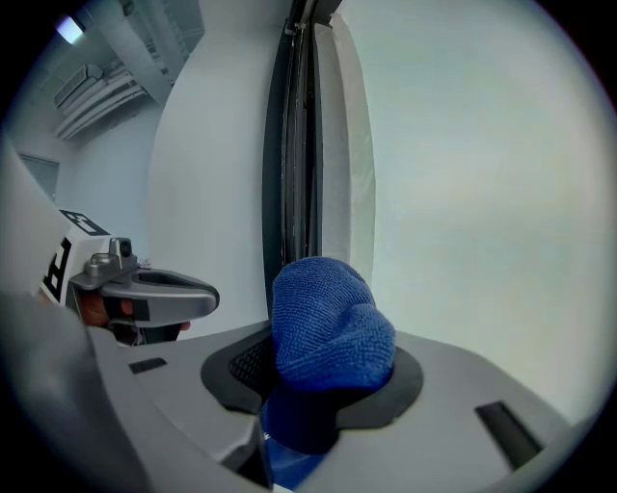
* **closest between the blue cloth at (x=328, y=323) and the point at (x=359, y=168):** The blue cloth at (x=328, y=323).
* **point-to-point distance the point at (x=285, y=183)–the blue cloth at (x=328, y=323):** 17.9 cm.
* **the point at (x=357, y=128) depth estimate:** 16.6 cm.
